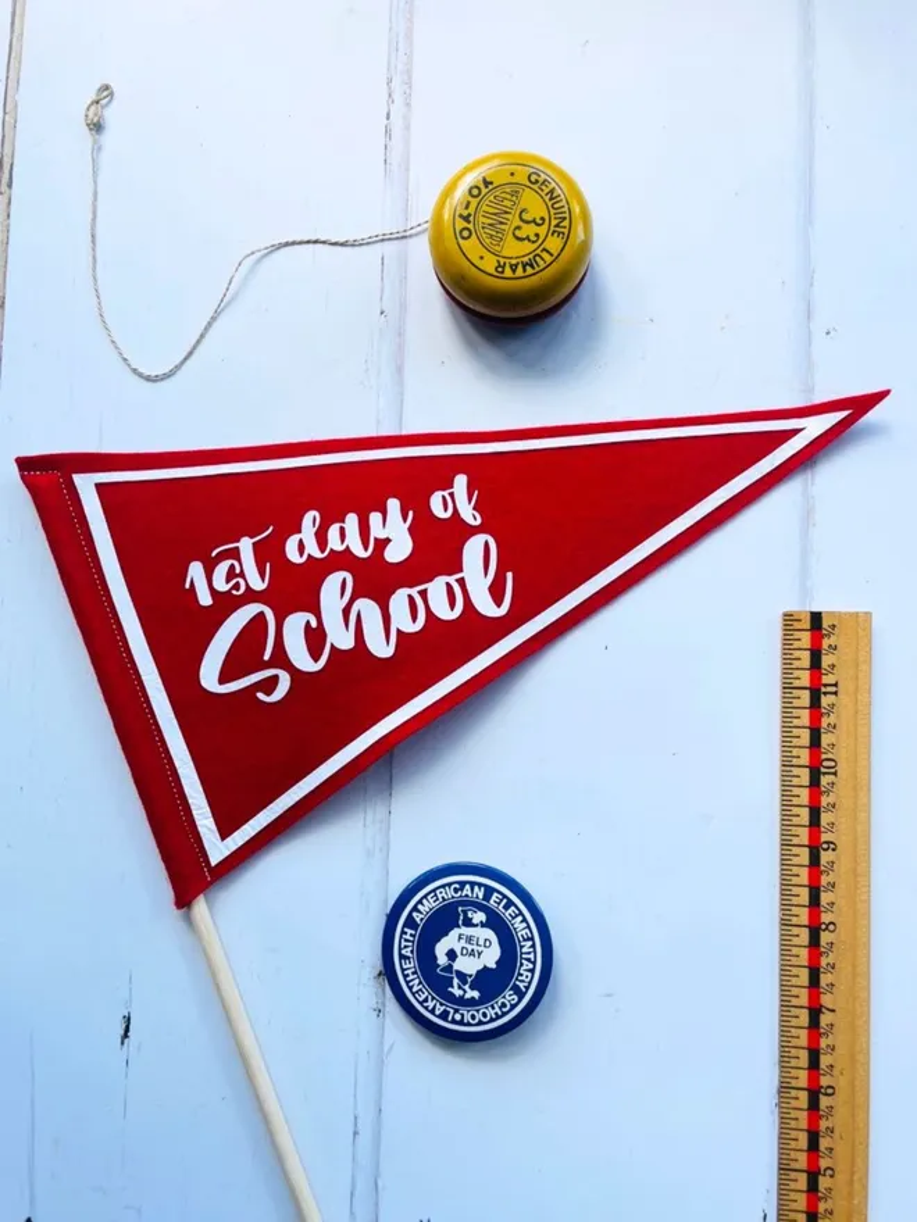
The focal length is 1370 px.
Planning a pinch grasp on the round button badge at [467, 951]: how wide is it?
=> 56 mm.
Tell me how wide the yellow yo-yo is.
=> 52 mm.
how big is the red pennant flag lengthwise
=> 267 mm.
